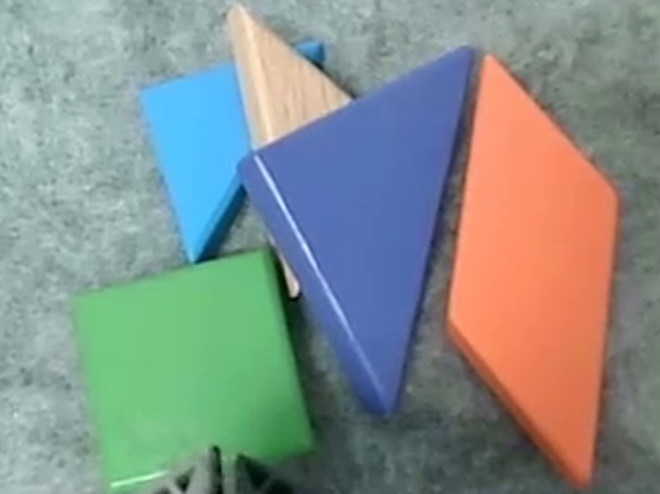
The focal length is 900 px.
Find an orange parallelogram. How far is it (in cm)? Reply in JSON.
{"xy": [535, 261], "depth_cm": 14.4}
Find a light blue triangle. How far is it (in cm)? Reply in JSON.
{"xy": [192, 146], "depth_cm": 15.7}
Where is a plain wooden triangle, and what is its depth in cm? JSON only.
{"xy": [278, 72], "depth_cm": 14.8}
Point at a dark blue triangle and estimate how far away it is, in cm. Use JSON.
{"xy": [365, 214], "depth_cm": 14.3}
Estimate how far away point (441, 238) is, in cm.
15.3
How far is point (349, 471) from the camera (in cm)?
15.1
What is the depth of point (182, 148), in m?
0.16
